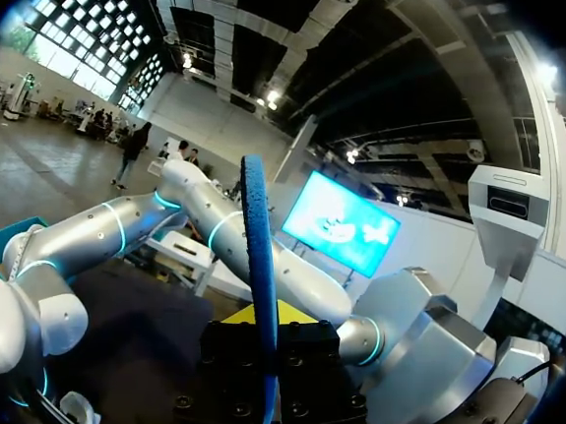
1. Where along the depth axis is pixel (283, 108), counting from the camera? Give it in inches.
~279.5 in
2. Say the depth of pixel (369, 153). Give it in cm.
~678.8 cm
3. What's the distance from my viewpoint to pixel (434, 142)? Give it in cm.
~418.9 cm
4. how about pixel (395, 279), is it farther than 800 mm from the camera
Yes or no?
no
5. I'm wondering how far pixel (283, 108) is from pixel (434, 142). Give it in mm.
~5302 mm
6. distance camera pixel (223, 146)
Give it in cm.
~771.6 cm
